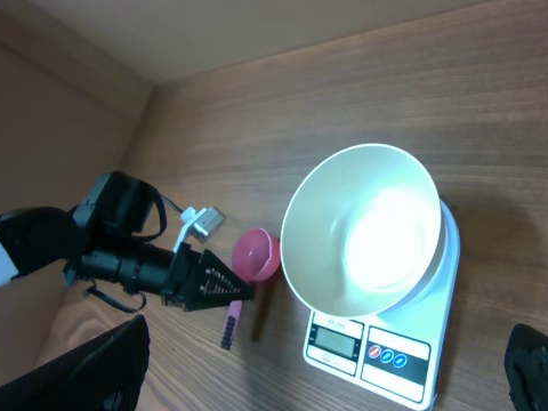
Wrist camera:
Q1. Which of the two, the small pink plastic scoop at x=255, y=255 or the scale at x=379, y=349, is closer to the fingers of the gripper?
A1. The scale

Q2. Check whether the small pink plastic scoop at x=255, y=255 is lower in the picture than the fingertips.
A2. No

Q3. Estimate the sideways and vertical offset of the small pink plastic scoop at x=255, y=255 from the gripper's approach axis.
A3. Left 10.5 cm, down 20.6 cm

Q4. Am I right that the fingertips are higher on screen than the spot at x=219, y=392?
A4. Yes

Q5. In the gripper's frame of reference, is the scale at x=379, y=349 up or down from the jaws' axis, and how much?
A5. Down 21.6 cm

